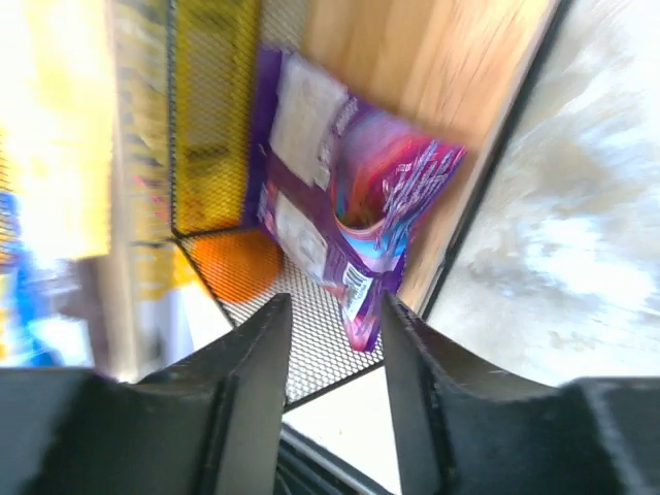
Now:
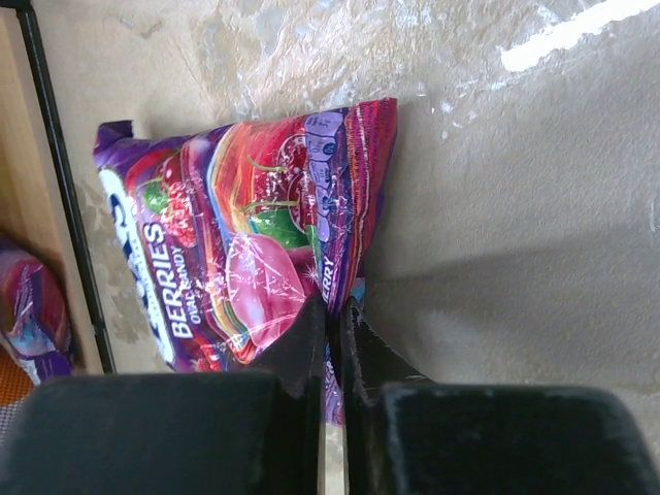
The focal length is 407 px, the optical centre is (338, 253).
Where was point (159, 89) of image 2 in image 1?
out of view
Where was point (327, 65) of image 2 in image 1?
out of view
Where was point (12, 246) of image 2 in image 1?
[383, 112]
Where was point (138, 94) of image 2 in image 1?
out of view
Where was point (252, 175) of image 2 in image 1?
out of view
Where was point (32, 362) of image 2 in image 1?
[371, 282]
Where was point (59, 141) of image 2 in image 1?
out of view
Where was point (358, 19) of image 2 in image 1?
out of view
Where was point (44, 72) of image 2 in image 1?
out of view
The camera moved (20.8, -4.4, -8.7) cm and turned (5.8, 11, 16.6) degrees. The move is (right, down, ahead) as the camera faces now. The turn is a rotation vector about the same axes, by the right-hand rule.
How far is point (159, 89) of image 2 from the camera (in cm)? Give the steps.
In image 1: out of view, so can't triangulate
Depth ≈ 19.3 cm
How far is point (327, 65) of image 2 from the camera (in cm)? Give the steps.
In image 1: out of view, so can't triangulate
Depth ≈ 14.0 cm
